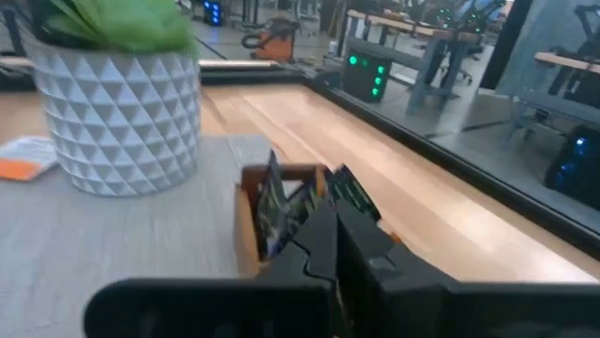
| sensor-to-pixel <285, 34> distance | 431cm |
| pixel <544, 15> range from camera | 267cm |
| depth to pixel <267, 11> | 453cm |
| pixel <371, 32> distance from viewpoint | 385cm |
| pixel <75, 126> depth value | 24cm |
| nearer to lens (pixel <395, 18> / pixel <488, 219>) | pixel <488, 219> |
